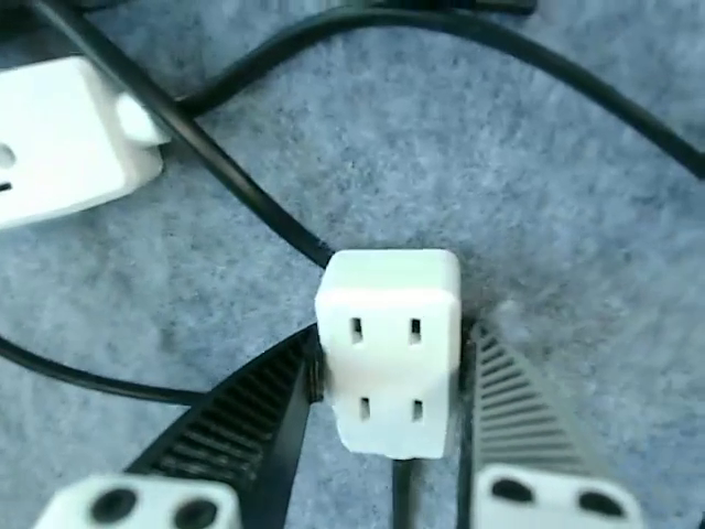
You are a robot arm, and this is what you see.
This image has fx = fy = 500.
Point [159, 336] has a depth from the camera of 14.8 cm.
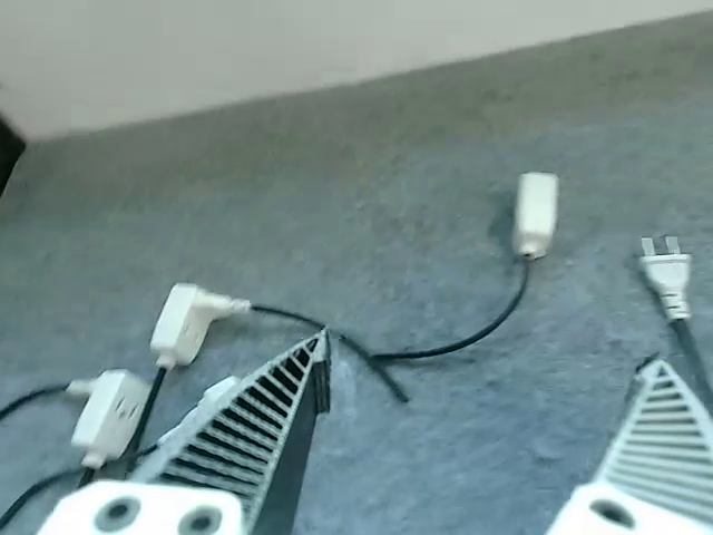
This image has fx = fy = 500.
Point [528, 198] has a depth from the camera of 31.2 cm.
